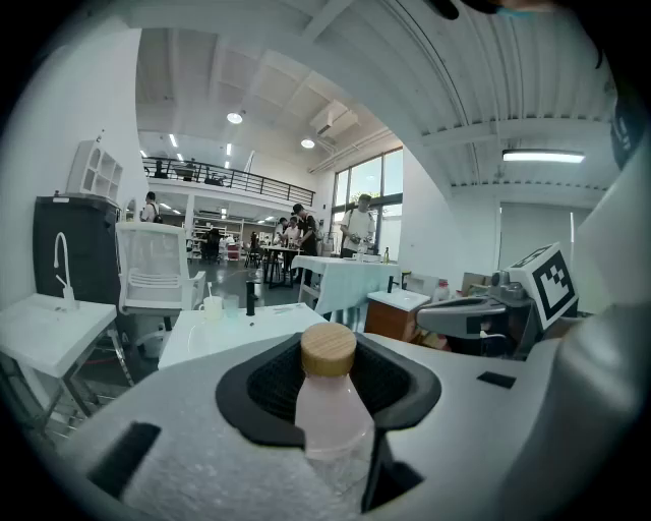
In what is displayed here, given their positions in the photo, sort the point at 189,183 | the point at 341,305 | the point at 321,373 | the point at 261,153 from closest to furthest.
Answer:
the point at 321,373 → the point at 341,305 → the point at 189,183 → the point at 261,153

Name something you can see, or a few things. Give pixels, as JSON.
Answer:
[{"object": "small pale pink bottle", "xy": [333, 415]}]

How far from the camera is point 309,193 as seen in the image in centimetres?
651.9

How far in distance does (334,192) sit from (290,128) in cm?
298.6

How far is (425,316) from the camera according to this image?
0.508 ft

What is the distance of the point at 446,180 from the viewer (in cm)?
258.2

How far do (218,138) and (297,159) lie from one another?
3.070m

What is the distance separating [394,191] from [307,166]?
3.864 metres

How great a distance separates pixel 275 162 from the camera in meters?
5.450

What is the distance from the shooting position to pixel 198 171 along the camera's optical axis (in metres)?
4.097

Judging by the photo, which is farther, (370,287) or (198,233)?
(198,233)

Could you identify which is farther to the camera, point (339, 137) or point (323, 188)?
point (323, 188)

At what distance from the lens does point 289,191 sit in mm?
5978

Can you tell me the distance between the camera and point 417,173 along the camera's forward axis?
3535 mm

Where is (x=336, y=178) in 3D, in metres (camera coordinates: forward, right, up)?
(6.209, 0.432, 3.283)

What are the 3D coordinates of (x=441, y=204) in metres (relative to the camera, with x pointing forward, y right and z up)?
(3.127, 2.789, 1.240)

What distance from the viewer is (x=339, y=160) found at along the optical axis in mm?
5547

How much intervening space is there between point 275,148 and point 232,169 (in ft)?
5.827
